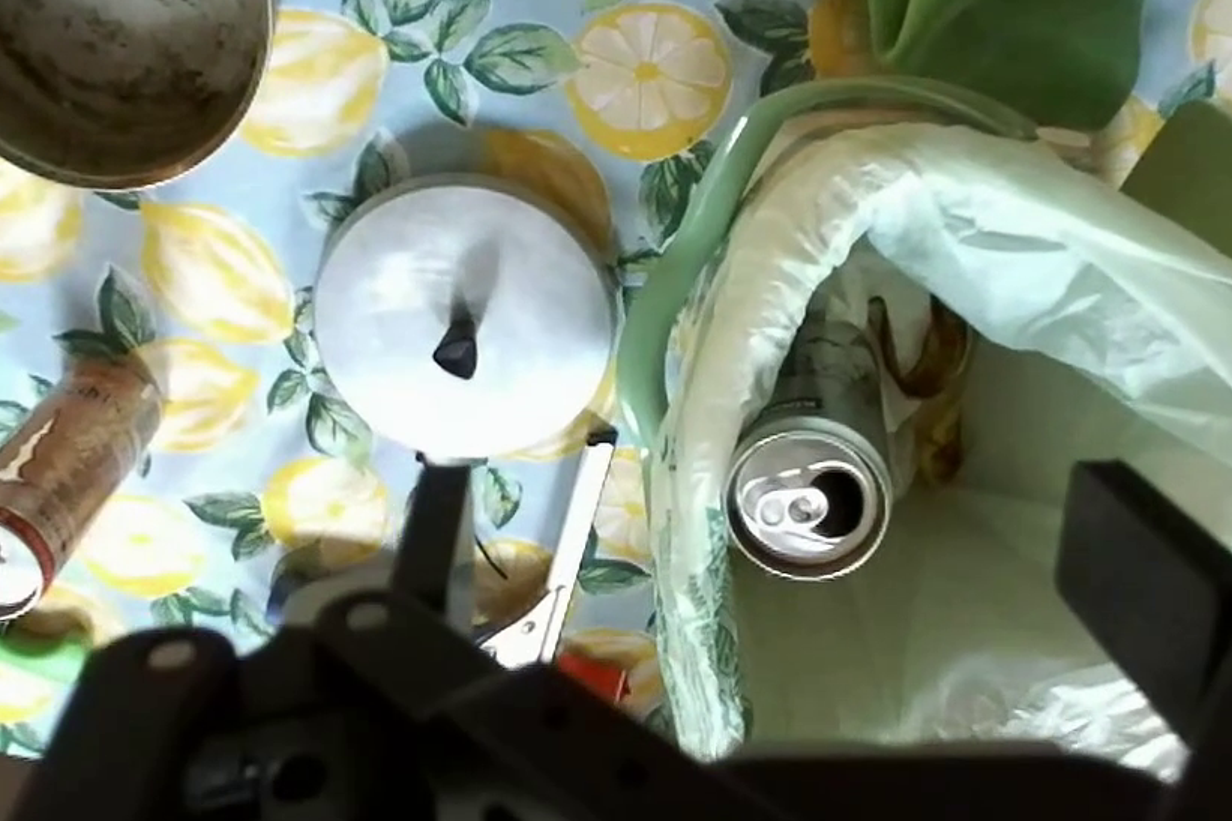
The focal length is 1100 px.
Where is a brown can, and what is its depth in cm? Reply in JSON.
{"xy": [50, 472], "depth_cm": 49.9}
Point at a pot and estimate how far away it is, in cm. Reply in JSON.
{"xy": [83, 14], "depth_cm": 51.1}
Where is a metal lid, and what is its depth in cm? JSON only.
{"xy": [464, 329], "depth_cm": 53.3}
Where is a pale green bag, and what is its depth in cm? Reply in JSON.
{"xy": [1115, 254], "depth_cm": 31.7}
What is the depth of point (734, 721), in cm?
42.9
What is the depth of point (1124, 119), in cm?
52.1
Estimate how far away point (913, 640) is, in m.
0.456
